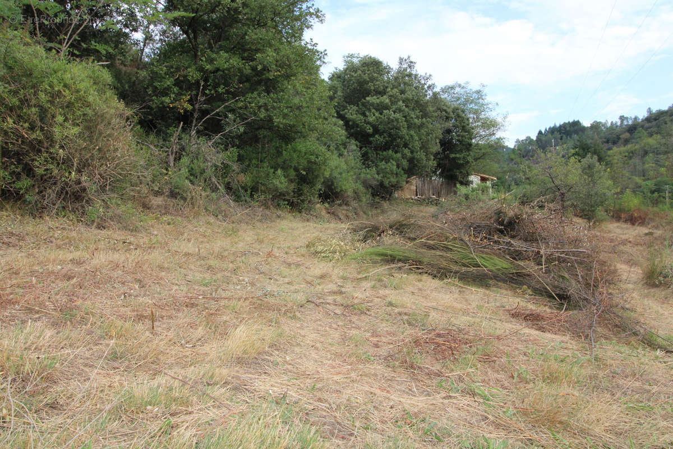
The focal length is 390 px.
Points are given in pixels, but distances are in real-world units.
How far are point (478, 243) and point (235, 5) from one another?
9.60m

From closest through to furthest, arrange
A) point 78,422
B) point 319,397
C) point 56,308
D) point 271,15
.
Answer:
1. point 78,422
2. point 319,397
3. point 56,308
4. point 271,15

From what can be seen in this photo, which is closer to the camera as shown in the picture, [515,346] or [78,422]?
[78,422]

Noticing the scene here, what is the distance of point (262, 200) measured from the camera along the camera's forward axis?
1304cm

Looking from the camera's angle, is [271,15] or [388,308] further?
[271,15]

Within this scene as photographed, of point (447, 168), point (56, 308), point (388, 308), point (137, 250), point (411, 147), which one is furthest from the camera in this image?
point (447, 168)

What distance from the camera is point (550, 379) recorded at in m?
2.88

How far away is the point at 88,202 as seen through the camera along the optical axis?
24.4 ft

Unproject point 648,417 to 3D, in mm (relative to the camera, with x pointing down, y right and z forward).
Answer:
(1224, 1979, 2506)

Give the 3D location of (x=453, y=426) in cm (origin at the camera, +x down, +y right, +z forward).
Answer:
(113, 66, 220)

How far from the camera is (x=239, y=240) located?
8.58 metres

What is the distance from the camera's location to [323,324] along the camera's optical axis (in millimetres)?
3875

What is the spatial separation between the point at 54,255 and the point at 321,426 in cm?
462

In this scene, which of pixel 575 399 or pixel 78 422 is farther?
pixel 575 399

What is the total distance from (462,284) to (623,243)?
808 cm

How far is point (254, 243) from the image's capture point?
27.5ft

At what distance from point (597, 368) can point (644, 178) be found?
35.0 m

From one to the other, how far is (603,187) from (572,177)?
4.49 feet

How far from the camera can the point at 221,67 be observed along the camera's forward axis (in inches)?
452

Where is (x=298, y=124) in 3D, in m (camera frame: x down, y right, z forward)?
(-3.33, -1.26, 13.18)

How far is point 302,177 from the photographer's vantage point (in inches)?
576

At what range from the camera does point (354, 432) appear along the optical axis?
2.07 metres

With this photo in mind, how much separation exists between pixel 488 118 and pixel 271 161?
1158 inches
